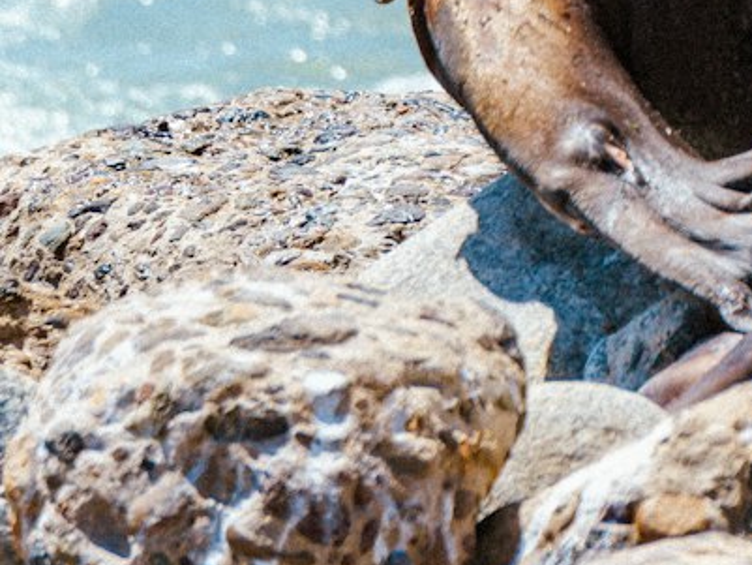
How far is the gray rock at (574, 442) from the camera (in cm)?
961.7
